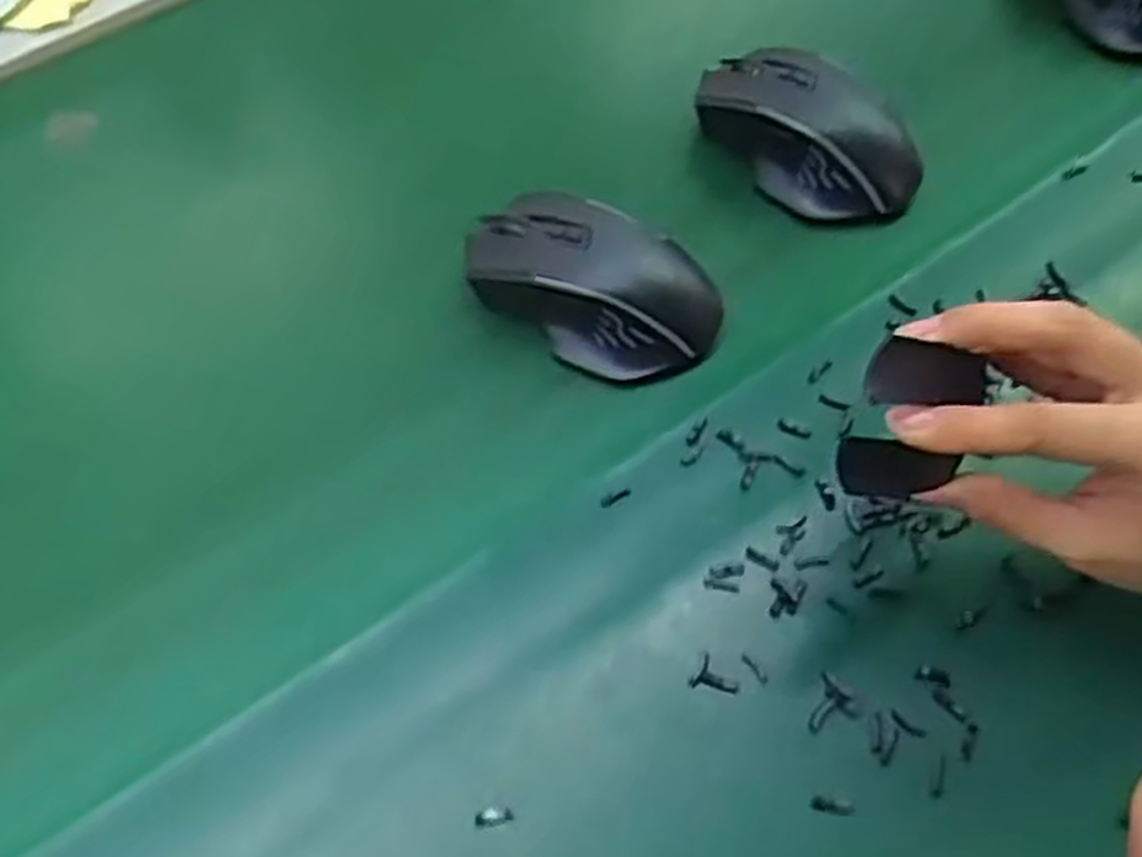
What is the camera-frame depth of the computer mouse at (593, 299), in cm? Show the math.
Opposite edges: (477, 222), (710, 352)
Physical span parallel to the image plane ≈ 12.0 cm
Apparent span = sqrt((710 - 477)^2 + (352 - 222)^2) = 267 px
Focal length ≈ 1080 px
Depth = focal length * physical span / apparent span = 1080 * 12.0 / 267 = 48.5 cm
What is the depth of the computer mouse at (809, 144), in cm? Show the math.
Opposite edges: (706, 69), (910, 206)
Physical span parallel to the image plane ≈ 12.1 cm
Apparent span = sqrt((910 - 706)^2 + (206 - 69)^2) = 246 px
Depth = focal length * physical span / apparent span = 1080 * 12.1 / 246 = 53.1 cm
